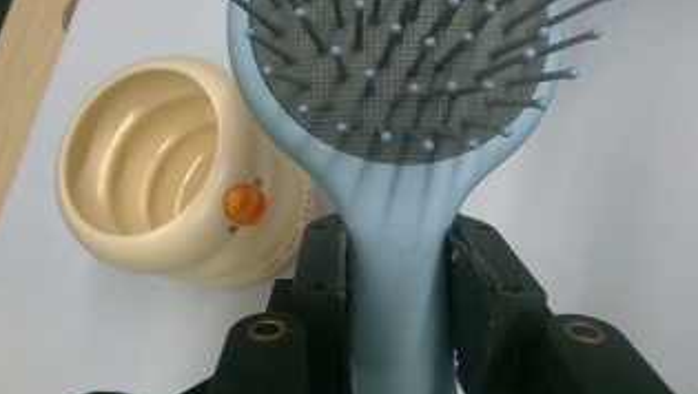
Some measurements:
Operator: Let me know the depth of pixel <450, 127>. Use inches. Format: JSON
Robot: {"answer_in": 3.5}
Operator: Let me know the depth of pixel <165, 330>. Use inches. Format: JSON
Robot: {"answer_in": 11.6}
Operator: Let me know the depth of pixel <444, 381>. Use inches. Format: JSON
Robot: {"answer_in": 3.5}
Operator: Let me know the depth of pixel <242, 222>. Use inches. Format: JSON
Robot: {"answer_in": 8.2}
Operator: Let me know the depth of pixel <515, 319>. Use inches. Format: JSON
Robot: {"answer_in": 2.7}
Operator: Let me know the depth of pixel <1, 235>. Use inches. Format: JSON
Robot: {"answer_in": 13.5}
